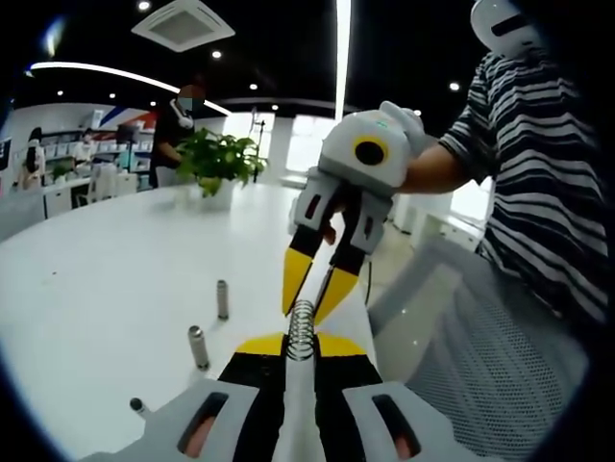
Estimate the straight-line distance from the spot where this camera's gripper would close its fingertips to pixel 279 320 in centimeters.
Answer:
15.8

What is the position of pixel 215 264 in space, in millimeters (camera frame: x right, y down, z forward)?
(-174, 50, 369)

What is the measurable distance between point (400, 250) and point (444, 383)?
3329mm

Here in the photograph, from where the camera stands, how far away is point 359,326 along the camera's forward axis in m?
0.269

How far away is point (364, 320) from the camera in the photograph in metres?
0.283

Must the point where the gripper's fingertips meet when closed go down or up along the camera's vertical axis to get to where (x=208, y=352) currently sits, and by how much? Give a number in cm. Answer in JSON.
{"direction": "down", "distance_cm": 6.7}

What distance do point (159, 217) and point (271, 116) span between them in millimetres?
4890

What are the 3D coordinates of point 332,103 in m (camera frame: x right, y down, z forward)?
(0.621, -2.974, 3.757)

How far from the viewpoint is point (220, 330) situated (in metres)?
0.218

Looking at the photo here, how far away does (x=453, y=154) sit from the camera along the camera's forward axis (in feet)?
0.886

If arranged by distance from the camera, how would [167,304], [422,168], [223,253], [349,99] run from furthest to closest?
[349,99] → [223,253] → [422,168] → [167,304]

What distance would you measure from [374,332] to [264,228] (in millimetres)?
446

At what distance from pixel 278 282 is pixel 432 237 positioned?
0.268 meters

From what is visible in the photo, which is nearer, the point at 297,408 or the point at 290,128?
the point at 297,408

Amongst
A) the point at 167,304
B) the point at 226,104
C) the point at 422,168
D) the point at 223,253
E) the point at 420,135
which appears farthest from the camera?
the point at 226,104

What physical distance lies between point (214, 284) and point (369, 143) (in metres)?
0.299

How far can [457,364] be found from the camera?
156 millimetres

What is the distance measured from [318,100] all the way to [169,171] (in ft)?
12.687

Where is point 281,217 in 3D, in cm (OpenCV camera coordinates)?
(-9.3, -8.4, 79.2)

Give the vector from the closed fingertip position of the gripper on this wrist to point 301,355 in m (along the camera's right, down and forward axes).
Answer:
(-0.005, 0.006, -0.016)

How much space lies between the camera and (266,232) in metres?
0.598

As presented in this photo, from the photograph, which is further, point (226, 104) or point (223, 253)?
point (226, 104)

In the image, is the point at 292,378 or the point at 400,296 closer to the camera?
the point at 292,378

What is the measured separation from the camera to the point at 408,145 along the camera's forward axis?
0.132 meters

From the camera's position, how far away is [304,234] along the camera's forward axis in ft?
0.528

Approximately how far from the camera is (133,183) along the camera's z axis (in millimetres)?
2109

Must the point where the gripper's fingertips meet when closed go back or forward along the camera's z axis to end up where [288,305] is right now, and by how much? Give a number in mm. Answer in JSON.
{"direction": "forward", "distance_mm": 25}
